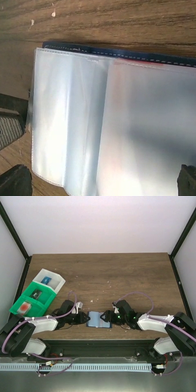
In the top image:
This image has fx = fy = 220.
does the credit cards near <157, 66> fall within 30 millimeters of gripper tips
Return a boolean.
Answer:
false
